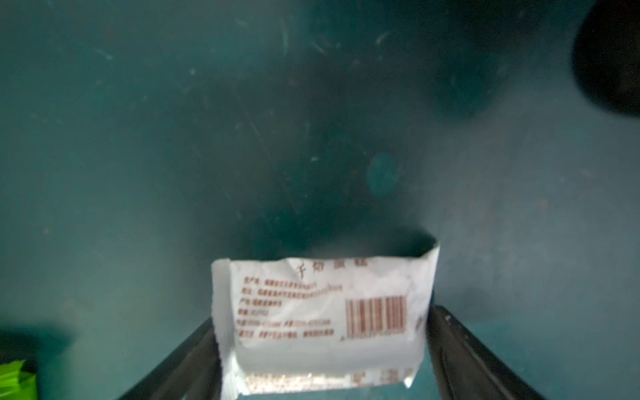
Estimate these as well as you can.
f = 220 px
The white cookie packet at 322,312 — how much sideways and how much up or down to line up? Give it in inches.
0.0in left and 0.6in up.
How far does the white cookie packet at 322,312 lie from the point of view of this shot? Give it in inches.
Roughly 3.2in.
